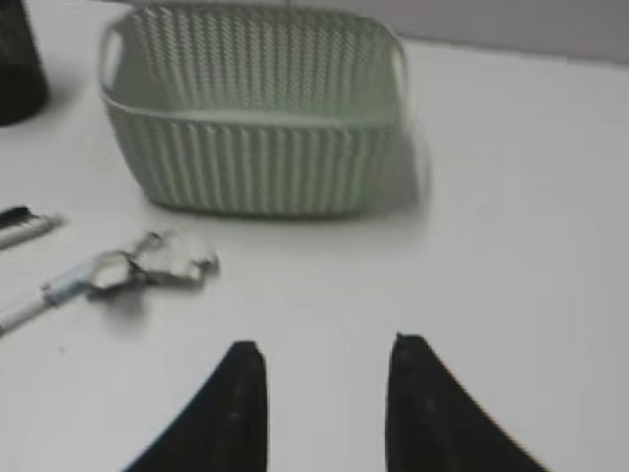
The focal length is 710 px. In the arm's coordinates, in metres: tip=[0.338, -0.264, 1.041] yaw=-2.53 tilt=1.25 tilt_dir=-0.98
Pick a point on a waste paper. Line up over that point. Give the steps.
Waste paper: at (167, 262)
Where the gripper would land: below the picture
Offset right in the picture: about -0.085 m
Offset up in the picture: about 0.264 m
Picture right, in the arm's axes = (cos(yaw), sin(yaw)) = (cos(-2.53), sin(-2.53)) = (-0.819, -0.574)
Picture up, in the arm's axes = (-sin(yaw), cos(yaw)) = (0.574, -0.819)
Move = offset right * picture right + offset up * picture up = -0.085 * (-0.819, -0.574) + 0.264 * (0.574, -0.819) = (0.221, -0.167) m
New position = tip + move = (0.338, -0.264) + (0.221, -0.167) = (0.559, -0.431) m
Length of the move = sqrt(0.221^2 + (-0.167)^2) = 0.277 m
Lined up already (within 0.02 m)? 0.277 >= 0.02, so no
